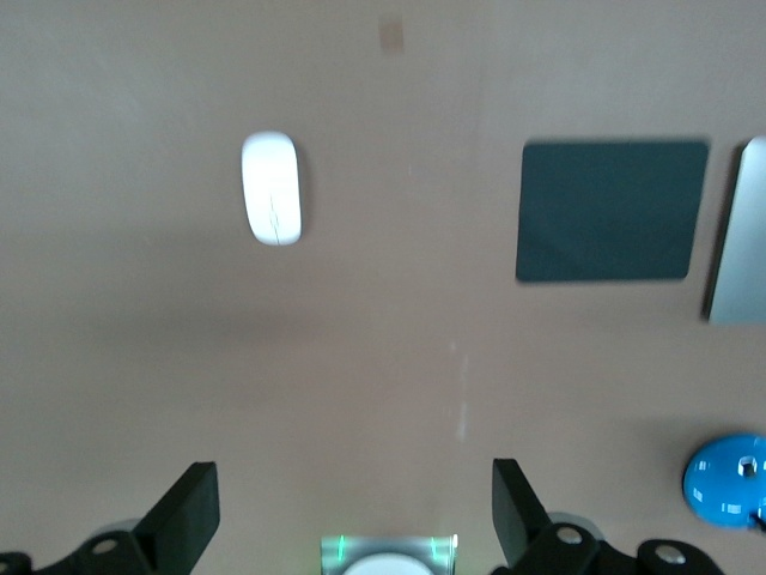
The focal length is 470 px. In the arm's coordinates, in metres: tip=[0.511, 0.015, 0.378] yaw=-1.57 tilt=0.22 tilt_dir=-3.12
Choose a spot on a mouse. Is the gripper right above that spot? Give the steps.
Mouse: pixel (269, 158)
Spot straight below the gripper: (375, 245)
Offset right in the picture ≈ -0.111 m
Offset up in the picture ≈ 0.099 m
Picture right, in the arm's axes = (cos(yaw), sin(yaw)) = (cos(-1.57), sin(-1.57)) = (0.001, -1.000)
Picture up, in the arm's axes = (-sin(yaw), cos(yaw)) = (1.000, 0.001)
Move = offset right × picture right + offset up × picture up = -0.111 × (0.001, -1.000) + 0.099 × (1.000, 0.001) = (0.099, 0.111) m
Target = tip + move = (0.511, 0.015) + (0.099, 0.111) = (0.610, 0.126) m
Distance to move = √(0.099² + 0.111²) = 0.149 m
Lined up (within 0.02 m)? 0.149 ≥ 0.02, so no
